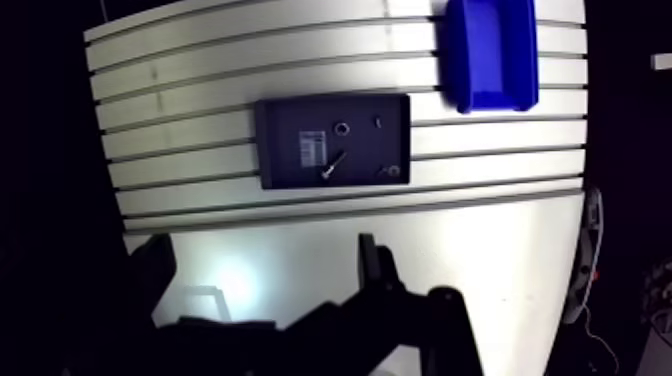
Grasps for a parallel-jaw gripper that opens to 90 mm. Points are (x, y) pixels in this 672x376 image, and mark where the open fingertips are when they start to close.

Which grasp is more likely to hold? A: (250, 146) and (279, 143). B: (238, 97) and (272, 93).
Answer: A

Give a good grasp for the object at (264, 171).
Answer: [[253, 147], [276, 144]]

